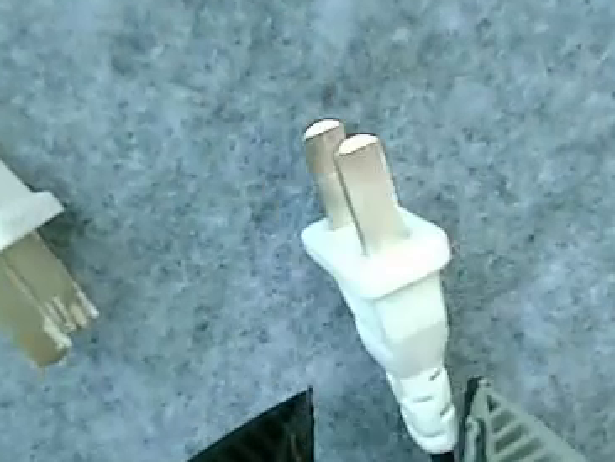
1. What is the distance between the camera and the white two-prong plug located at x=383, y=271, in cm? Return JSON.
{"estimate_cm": 11.6}
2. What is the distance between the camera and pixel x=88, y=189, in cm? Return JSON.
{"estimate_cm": 13.3}
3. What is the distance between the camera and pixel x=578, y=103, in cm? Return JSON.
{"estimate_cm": 12.5}
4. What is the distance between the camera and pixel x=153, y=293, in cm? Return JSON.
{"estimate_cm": 13.9}
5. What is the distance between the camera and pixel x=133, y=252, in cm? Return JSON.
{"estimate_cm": 13.7}
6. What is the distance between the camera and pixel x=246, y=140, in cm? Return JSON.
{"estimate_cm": 12.9}
